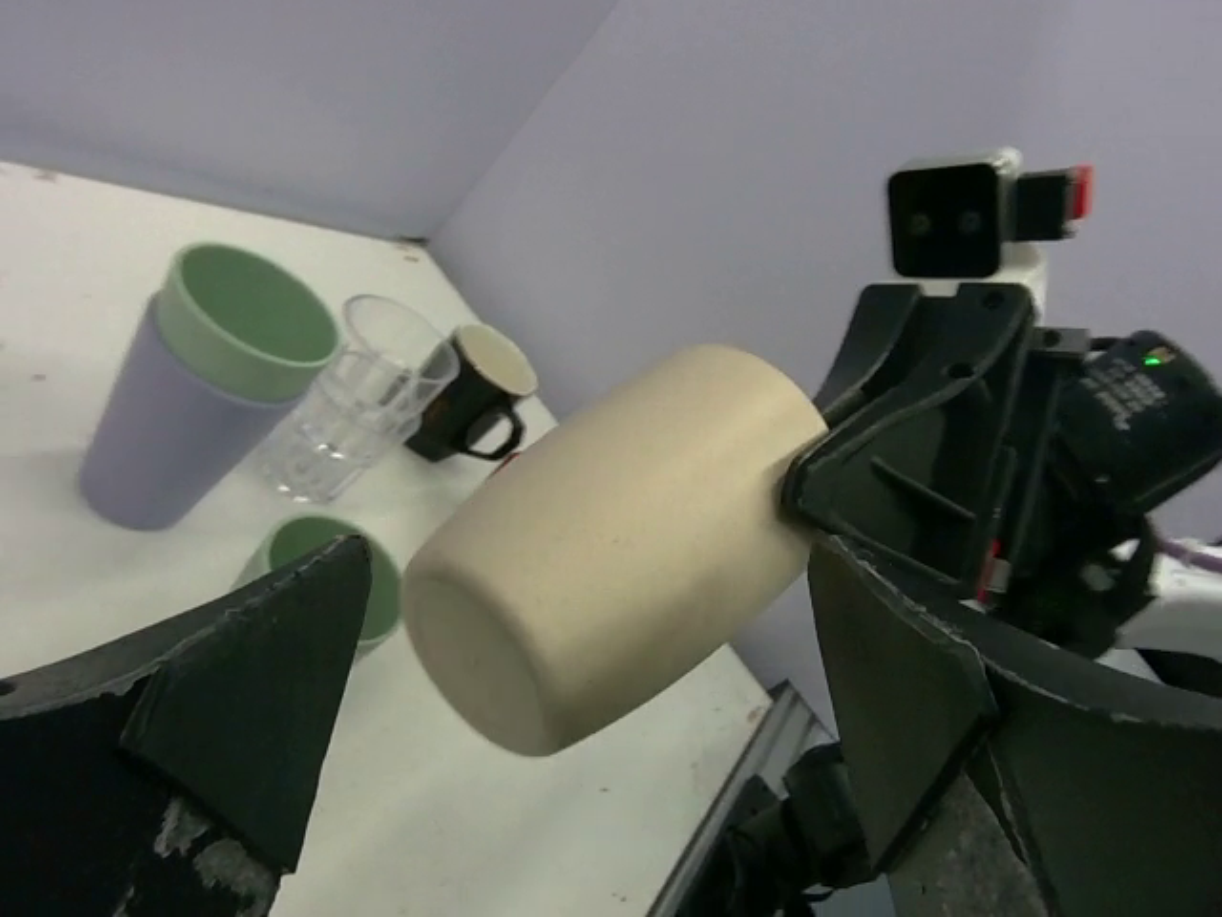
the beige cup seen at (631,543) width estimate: 7 cm
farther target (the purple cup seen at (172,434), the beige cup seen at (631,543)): the purple cup
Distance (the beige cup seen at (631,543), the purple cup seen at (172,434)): 31 cm
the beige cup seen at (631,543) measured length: 12 cm
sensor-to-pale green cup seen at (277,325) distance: 42 cm
